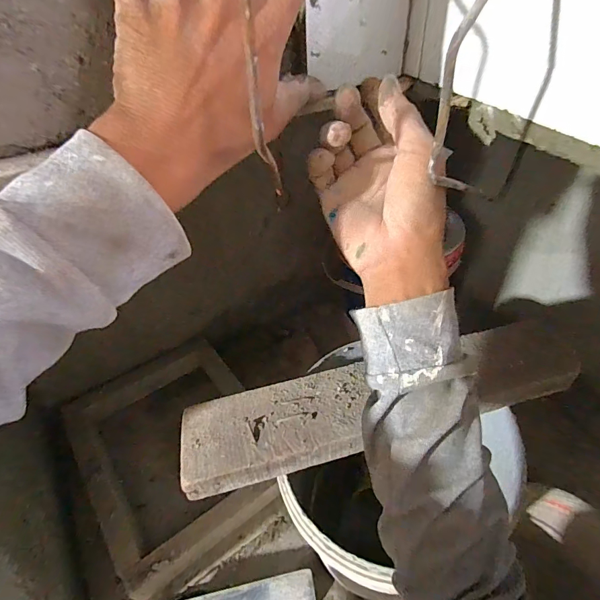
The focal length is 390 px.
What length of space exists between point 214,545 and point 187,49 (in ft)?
2.524

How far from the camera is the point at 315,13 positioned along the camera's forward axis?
255 millimetres

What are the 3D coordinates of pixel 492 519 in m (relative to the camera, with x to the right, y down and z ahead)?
(0.124, 0.142, 0.236)

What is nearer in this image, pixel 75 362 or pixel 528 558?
pixel 528 558

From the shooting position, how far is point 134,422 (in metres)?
0.965

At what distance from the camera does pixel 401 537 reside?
0.827 feet

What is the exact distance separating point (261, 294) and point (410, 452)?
870mm

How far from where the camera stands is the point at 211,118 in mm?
206

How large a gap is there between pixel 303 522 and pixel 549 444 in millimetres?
779

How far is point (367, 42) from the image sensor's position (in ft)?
0.938

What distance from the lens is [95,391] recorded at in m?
0.917

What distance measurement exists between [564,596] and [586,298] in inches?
21.54

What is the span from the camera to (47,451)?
0.798 meters

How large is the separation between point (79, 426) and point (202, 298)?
393 mm

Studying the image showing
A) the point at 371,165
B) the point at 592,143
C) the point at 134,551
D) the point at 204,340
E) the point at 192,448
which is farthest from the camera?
the point at 204,340

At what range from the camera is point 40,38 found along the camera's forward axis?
209mm

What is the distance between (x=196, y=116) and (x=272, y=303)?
0.896m

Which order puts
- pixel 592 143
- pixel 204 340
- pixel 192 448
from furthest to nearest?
pixel 204 340, pixel 192 448, pixel 592 143

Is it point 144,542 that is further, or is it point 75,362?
point 75,362

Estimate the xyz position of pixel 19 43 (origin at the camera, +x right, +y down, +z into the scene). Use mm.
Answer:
(-136, -126, 207)

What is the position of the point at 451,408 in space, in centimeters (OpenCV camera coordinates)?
(9.6, 6.9, 23.6)

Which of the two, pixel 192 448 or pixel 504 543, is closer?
pixel 504 543

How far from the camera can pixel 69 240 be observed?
17.8cm
